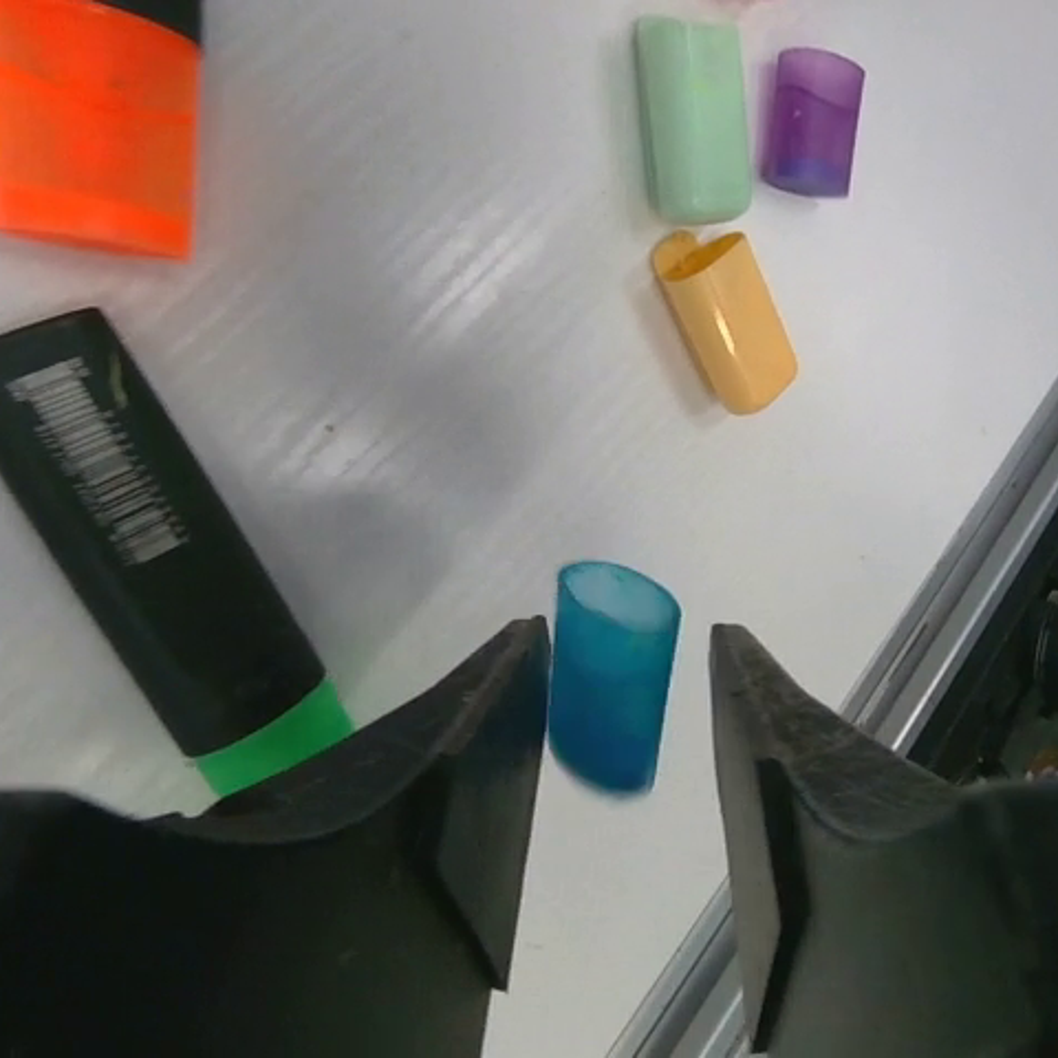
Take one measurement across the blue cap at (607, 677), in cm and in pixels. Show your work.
Physical size ≈ 2.0 cm
Opposite edges: (554, 674), (668, 681)
Size in the image = sqrt((668 - 554)^2 + (681 - 674)^2) = 114 px
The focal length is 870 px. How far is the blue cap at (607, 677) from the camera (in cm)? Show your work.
Distance = focal length * physical size / size in the image = 870 * 2.0 / 114 = 15.3 cm
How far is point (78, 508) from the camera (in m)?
0.130
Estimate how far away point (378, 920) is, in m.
0.065
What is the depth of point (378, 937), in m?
0.065
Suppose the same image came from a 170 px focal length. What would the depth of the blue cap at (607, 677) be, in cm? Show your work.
Distance = focal length * physical size / size in the image = 170 * 2.0 / 114 = 3.0 cm
